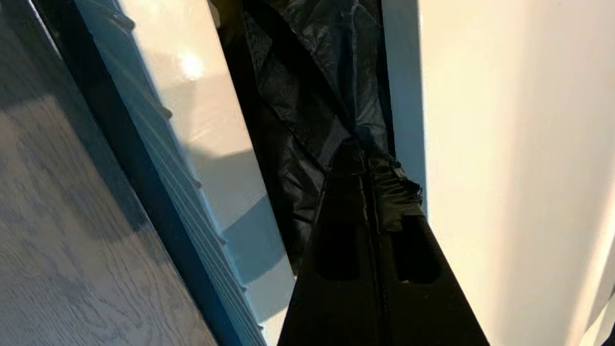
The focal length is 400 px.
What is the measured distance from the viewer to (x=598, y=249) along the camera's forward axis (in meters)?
0.313

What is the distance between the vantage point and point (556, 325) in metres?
0.329

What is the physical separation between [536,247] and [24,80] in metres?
0.498

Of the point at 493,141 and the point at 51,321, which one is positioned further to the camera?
the point at 51,321

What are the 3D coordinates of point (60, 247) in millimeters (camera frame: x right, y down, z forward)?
(-308, 93, 512)

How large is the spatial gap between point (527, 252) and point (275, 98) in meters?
0.186

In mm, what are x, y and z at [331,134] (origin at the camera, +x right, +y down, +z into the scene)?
(9, -15, 160)

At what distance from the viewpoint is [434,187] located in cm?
16.4

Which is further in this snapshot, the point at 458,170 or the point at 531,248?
the point at 531,248

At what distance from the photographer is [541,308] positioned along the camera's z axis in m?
0.291

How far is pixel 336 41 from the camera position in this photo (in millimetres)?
138

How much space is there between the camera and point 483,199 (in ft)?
0.616

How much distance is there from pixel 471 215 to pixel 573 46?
8.9cm

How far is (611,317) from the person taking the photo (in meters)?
0.426

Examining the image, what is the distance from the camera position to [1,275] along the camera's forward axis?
48.8 centimetres

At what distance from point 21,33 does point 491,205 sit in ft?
1.530

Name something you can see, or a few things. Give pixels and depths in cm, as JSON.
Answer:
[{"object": "black folding umbrella", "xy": [310, 43], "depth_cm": 13.5}]

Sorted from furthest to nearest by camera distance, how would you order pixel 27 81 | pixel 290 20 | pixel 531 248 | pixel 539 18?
pixel 27 81 → pixel 531 248 → pixel 539 18 → pixel 290 20
